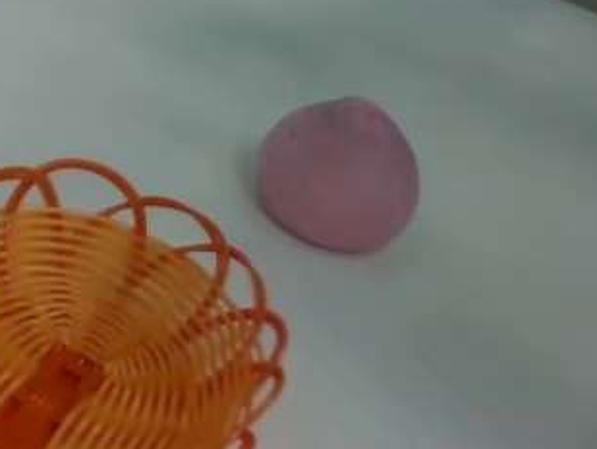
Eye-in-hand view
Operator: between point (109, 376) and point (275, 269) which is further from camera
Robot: point (275, 269)
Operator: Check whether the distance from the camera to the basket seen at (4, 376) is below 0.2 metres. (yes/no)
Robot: no
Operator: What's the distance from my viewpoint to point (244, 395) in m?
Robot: 0.322 metres
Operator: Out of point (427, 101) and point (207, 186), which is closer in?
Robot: point (207, 186)
